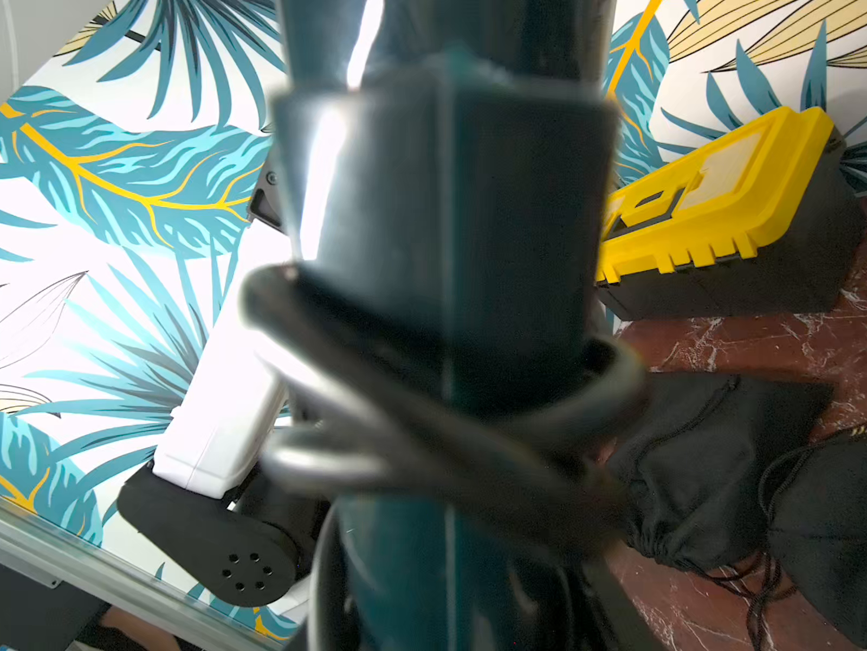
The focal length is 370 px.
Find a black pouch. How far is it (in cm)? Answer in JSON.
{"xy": [723, 421], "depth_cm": 36.2}
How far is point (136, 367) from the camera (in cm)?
54.8
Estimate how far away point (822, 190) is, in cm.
39.2
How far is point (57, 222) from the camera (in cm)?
51.4
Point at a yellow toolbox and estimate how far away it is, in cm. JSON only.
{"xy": [733, 234], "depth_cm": 39.0}
